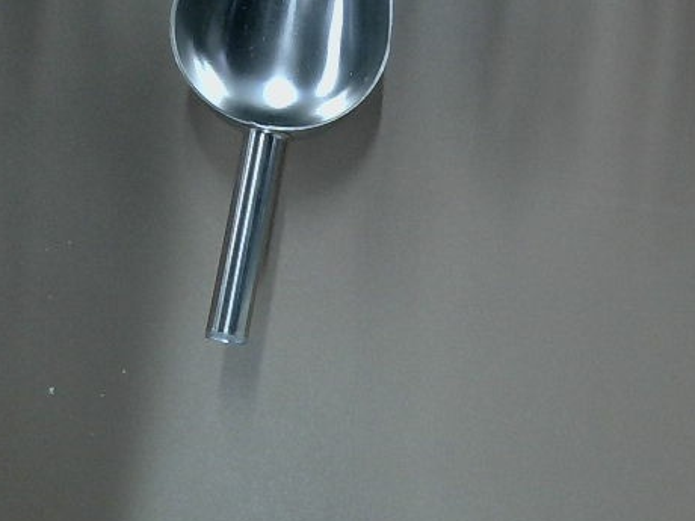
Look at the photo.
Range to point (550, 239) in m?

0.362m

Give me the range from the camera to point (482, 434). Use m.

0.365m

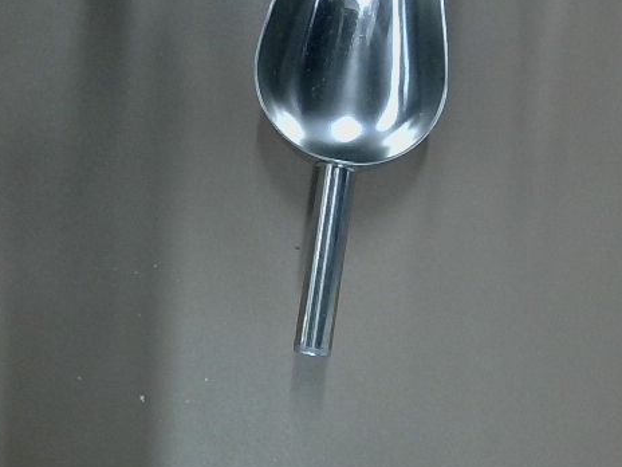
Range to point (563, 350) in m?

0.362m

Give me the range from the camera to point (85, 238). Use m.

0.344m

